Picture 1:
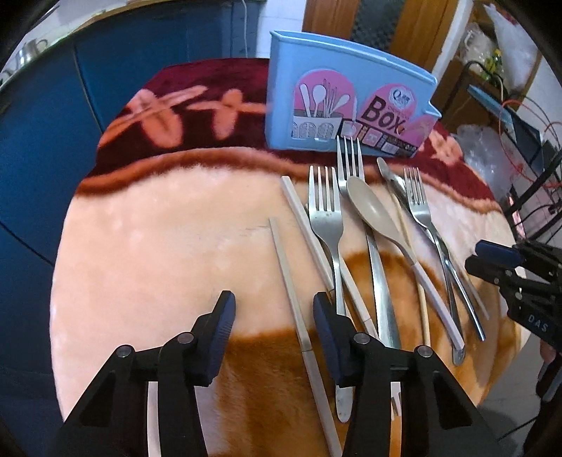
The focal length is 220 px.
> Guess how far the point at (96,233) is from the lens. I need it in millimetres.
Approximately 130 mm.
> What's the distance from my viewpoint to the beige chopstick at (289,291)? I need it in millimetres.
Approximately 127 mm.
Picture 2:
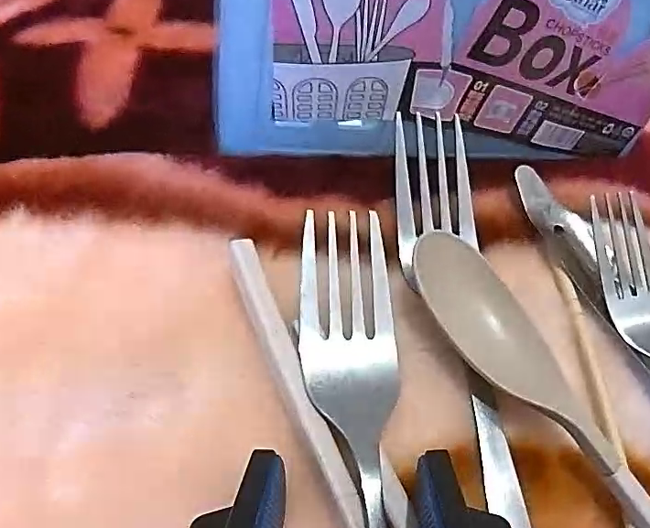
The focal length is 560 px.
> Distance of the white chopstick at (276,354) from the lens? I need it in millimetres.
Approximately 136 mm.
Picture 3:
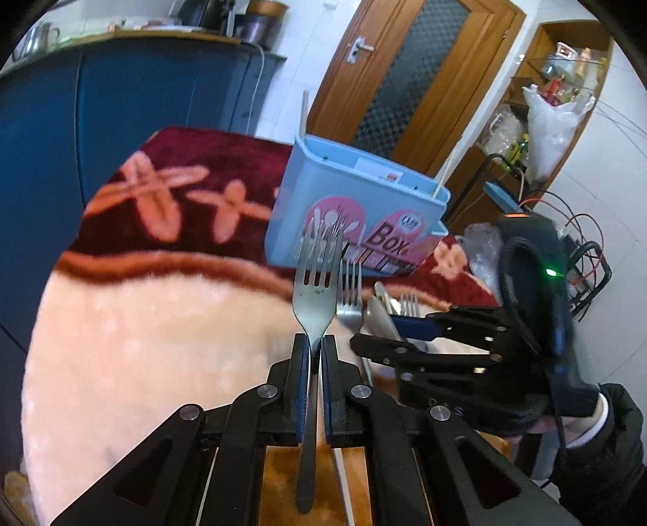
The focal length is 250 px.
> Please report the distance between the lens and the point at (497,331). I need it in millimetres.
Approximately 143 mm.
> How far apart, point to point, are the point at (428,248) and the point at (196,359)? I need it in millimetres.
Approximately 254 mm.
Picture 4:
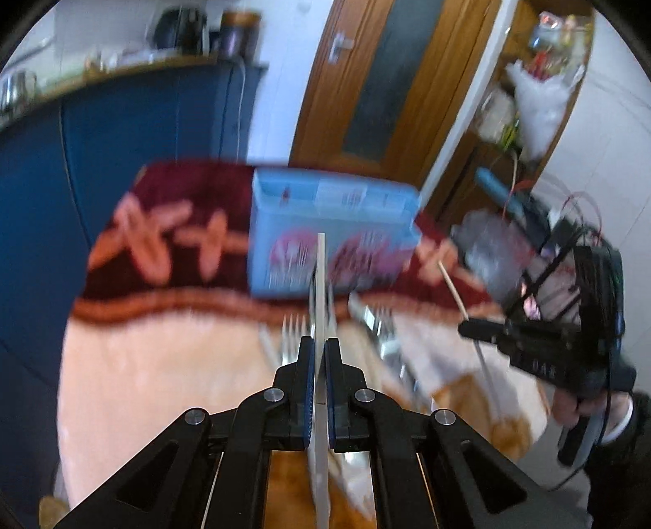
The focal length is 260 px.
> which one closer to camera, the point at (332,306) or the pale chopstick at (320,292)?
The pale chopstick at (320,292).
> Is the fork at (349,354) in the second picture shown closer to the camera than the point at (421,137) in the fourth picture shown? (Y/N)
Y.
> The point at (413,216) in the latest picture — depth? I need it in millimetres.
Approximately 303 mm.
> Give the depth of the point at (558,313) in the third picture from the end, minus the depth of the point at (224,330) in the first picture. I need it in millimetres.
67 mm.
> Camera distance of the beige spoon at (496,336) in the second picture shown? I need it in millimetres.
Approximately 142 mm.
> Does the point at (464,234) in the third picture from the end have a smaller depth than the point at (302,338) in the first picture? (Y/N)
N.
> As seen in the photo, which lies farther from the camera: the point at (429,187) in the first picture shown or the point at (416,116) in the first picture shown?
The point at (429,187) in the first picture shown.
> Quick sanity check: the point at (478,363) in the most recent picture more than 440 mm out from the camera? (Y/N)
N.
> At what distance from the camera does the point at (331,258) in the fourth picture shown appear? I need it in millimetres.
Approximately 248 mm.
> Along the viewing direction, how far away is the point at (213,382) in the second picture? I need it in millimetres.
Approximately 135 mm.
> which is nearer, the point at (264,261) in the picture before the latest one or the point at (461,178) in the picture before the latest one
The point at (264,261) in the picture before the latest one.
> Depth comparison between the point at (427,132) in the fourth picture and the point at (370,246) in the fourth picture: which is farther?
The point at (427,132) in the fourth picture.
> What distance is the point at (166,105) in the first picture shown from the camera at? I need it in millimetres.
Approximately 213 mm.
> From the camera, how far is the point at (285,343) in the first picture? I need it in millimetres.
Approximately 115 mm.
